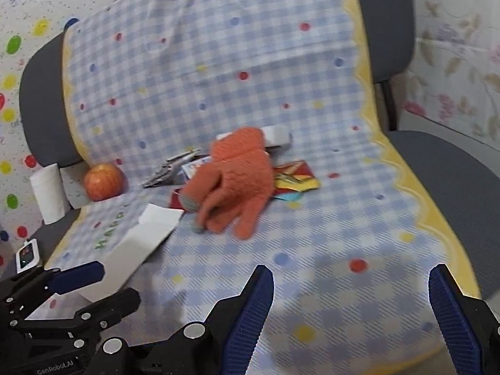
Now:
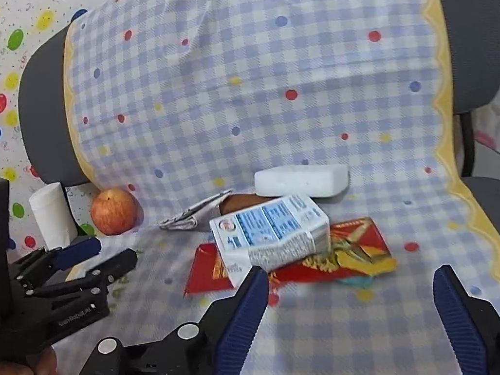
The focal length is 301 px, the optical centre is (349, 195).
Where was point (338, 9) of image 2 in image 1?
[277, 9]
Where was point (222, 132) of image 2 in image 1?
[192, 108]
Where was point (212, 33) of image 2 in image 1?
[183, 33]
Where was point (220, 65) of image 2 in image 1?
[190, 56]
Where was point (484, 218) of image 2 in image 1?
[395, 154]
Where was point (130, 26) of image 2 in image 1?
[120, 30]
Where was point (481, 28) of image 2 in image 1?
[391, 12]
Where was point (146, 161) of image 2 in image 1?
[132, 135]
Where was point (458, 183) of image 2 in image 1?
[379, 135]
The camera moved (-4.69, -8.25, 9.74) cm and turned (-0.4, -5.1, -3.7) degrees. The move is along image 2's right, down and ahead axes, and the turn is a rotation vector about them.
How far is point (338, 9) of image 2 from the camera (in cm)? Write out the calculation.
In image 1: (277, 9)
Lens distortion: too large to triangulate
Depth by eye ≈ 32.1 cm
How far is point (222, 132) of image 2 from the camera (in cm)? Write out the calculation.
In image 1: (192, 108)
Lens distortion: too large to triangulate
Depth by eye ≈ 36.1 cm
